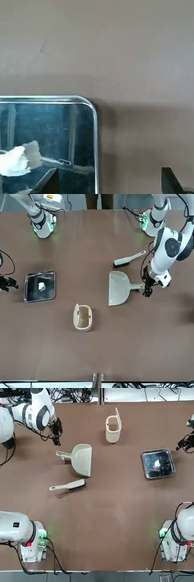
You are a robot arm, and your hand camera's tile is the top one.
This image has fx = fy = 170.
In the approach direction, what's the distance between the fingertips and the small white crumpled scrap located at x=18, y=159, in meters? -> Approximately 0.100 m.
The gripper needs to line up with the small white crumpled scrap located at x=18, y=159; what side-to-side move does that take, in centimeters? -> 14.6 cm to the left.
